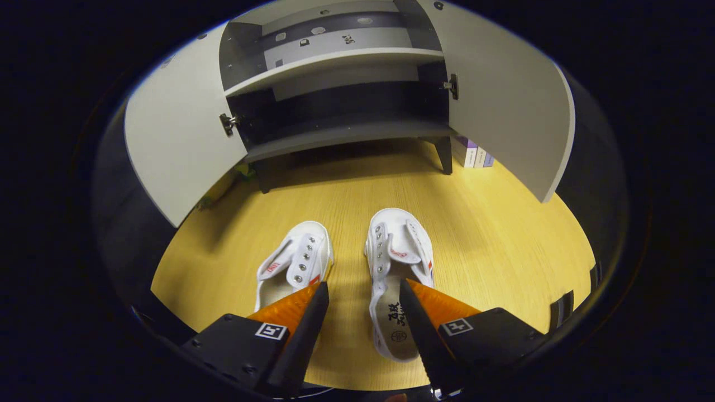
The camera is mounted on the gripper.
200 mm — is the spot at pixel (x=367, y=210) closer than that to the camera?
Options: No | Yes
No
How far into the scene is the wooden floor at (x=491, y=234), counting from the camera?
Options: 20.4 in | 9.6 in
9.6 in
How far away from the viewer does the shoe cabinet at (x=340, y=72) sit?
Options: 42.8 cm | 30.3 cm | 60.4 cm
42.8 cm
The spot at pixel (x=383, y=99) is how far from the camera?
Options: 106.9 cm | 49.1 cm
49.1 cm
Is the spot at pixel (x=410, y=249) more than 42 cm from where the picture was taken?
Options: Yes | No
No
